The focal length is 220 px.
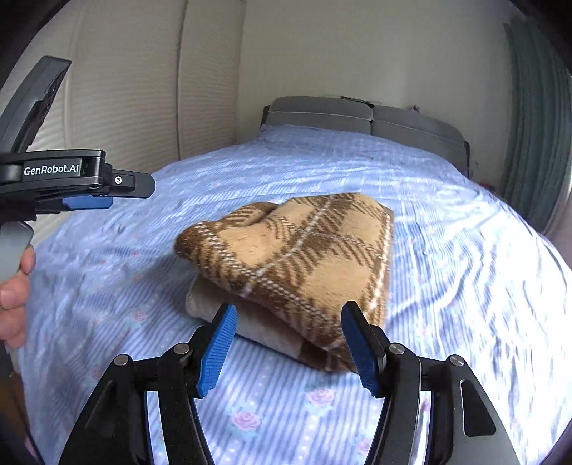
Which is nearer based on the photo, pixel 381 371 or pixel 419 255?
pixel 381 371

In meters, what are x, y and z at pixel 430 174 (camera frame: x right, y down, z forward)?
(0.699, -0.350, 0.887)

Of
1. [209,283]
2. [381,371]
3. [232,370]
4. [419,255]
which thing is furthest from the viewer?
[419,255]

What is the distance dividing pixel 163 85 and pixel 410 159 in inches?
67.52

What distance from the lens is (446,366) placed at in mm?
59

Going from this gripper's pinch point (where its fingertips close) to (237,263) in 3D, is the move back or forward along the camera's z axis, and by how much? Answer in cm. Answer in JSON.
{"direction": "forward", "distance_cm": 3.4}

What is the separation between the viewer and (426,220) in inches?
15.40

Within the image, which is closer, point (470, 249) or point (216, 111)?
point (470, 249)

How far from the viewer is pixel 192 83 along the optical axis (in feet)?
4.223

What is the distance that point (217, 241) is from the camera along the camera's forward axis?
172 mm

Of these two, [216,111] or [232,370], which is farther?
[216,111]

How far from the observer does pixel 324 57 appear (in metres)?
1.515

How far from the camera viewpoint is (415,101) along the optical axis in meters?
1.479

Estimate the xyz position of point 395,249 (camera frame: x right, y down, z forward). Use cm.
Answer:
(16.8, 0.6, 32.0)

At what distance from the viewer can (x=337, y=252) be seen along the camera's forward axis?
194 millimetres

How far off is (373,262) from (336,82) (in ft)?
6.991

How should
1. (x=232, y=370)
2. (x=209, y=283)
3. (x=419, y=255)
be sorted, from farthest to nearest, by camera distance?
(x=419, y=255), (x=209, y=283), (x=232, y=370)

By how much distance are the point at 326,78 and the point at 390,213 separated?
2.035 m

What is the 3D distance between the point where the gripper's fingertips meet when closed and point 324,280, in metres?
0.042

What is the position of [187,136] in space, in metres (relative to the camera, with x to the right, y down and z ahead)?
(-0.816, -0.877, 1.488)

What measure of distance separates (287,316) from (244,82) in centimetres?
247.7

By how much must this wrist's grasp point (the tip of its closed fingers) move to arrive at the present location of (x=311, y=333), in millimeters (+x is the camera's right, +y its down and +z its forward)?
(16, 30, 27)

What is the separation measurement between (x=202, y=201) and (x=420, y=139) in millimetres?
1764

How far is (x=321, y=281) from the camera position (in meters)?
0.159

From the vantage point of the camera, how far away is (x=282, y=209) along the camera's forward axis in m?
0.267

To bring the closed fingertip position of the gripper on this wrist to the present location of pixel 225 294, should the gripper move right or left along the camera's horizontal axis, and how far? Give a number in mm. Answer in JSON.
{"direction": "left", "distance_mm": 58}

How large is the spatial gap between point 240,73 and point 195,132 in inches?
37.11
